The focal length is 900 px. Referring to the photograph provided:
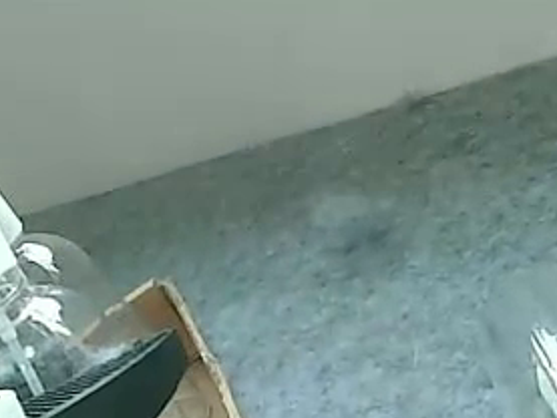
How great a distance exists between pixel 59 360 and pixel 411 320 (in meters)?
0.136

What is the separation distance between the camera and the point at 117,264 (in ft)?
1.729

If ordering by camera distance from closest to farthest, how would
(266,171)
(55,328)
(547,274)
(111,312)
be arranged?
1. (55,328)
2. (547,274)
3. (111,312)
4. (266,171)

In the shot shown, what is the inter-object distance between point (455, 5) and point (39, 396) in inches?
11.70

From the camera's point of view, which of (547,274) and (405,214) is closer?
(547,274)

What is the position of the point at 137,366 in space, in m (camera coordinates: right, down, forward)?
(-0.037, 0.041, 0.239)

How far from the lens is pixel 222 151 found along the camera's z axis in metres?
0.577

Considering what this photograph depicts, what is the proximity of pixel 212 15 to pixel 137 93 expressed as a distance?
0.280 ft

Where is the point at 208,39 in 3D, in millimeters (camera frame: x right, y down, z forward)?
(-39, -95, 526)

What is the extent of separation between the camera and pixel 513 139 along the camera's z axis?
39.7 cm

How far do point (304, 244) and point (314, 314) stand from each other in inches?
2.33

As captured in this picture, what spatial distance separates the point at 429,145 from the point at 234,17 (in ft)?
0.464

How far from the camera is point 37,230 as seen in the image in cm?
65.3

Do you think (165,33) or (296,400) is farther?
(165,33)

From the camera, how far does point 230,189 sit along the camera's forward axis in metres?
0.524

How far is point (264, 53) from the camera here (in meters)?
0.516

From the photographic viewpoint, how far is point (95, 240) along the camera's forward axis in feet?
1.891

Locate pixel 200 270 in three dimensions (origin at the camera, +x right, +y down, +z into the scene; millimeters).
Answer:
(-39, 31, 461)

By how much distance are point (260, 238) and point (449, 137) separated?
0.106 m

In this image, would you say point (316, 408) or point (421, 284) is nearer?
point (316, 408)

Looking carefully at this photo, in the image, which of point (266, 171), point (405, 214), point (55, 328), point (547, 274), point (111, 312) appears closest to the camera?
point (55, 328)

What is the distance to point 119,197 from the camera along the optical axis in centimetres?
61.7

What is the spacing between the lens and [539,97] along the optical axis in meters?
0.415
